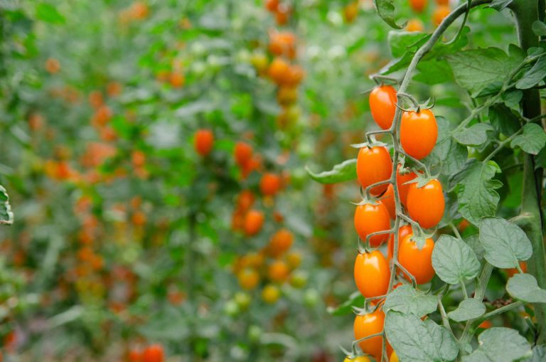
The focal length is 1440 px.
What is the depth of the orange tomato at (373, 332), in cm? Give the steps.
Endpoints: (366, 312), (377, 361)
Actual size ≈ 3.7 cm
Size in the image = √((377 − 366)² + (361 − 312)²) = 50 px
Depth = focal length × actual size / size in the image = 1440 × 3.7 / 50 = 106.6 cm
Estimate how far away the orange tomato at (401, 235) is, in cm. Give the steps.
Endpoints: (411, 226), (387, 256)
Actual size ≈ 2.8 cm
Size in the image = √((411 − 387)² + (256 − 226)²) = 38 px
Depth = focal length × actual size / size in the image = 1440 × 2.8 / 38 = 106.1 cm
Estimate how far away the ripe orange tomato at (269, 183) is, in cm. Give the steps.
Endpoints: (270, 172), (270, 196)
Actual size ≈ 3.4 cm
Size in the image = 196 − 172 = 24 px
Depth = focal length × actual size / size in the image = 1440 × 3.4 / 24 = 204.0 cm
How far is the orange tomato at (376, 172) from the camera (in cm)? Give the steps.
Endpoints: (374, 146), (374, 195)
Actual size ≈ 3.6 cm
Size in the image = 195 − 146 = 49 px
Depth = focal length × actual size / size in the image = 1440 × 3.6 / 49 = 105.8 cm
